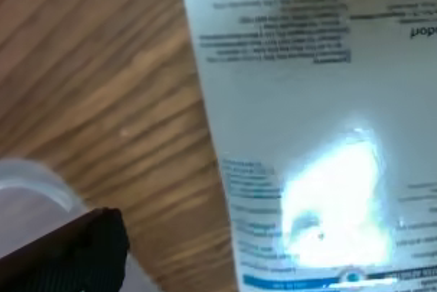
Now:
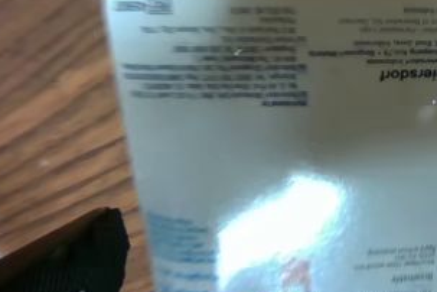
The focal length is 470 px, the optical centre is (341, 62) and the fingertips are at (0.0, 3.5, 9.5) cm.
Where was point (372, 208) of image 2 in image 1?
[409, 148]
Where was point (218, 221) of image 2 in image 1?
[282, 164]
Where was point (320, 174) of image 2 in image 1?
[364, 122]
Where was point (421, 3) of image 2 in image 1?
out of view
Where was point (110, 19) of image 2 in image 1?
out of view
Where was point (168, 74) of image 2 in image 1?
[236, 41]
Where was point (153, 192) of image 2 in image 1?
[227, 144]
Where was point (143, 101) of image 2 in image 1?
[217, 66]
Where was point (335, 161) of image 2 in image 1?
[376, 109]
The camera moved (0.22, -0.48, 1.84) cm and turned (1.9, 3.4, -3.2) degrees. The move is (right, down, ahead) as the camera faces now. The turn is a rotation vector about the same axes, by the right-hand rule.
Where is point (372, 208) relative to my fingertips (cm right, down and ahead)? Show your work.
Match in image 1: (409, 148)
Lens distortion: small
With the camera's turn undone = (409, 148) rotated by (-1.9, -3.4, 3.2) degrees = (376, 166)
Shift in y = 166 − 208 = -42 px
Pixels from centre = 166 − 62 = 104 px
Depth = (focal length × move down − pixels from centre × move ahead) ÷ shift = (470 × (-0.48) − 104 × 1.84) ÷ (-42) = (-225.6 − 191.36) ÷ (-42) = -416.96 ÷ (-42) = 9.9 cm
Right of the camera = (x − centre x) × depth ÷ focal length = (372 − 341) × 9.9 ÷ 470 = 0.7 cm
Down from the camera = (y − centre y) × depth ÷ focal length = (208 − 62) × 9.9 ÷ 470 = 3.1 cm
Offset = (right, down, depth) − fingertips = (0.7, 3.1, 9.9) − (0.0, 3.5, 9.5) = (0.7, -0.4, 0.4) cm
Between the fingers? maybe
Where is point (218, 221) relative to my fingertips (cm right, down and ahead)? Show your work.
Match in image 1: (282, 164)
Lens distortion: small
With the camera's turn undone = (282, 164) rotated by (-1.9, -3.4, 3.2) degrees = (247, 177)
Shift in y = 177 − 221 = -44 px
Pixels from centre = 177 − 62 = 115 px
Depth = (focal length × move down − pixels from centre × move ahead) ÷ shift = (470 × (-0.48) − 115 × 1.84) ÷ (-44) = (-225.6 − 211.6) ÷ (-44) = -437.2 ÷ (-44) = 9.9 cm
Right of the camera = (x − centre x) × depth ÷ focal length = (218 − 341) × 9.9 ÷ 470 = -2.6 cm
Down from the camera = (y − centre y) × depth ÷ focal length = (221 − 62) × 9.9 ÷ 470 = 3.3 cm
Offset = (right, down, depth) − fingertips = (-2.6, 3.3, 9.9) − (0.0, 3.5, 9.5) = (-2.6, -0.2, 0.4) cm
Between the fingers? maybe
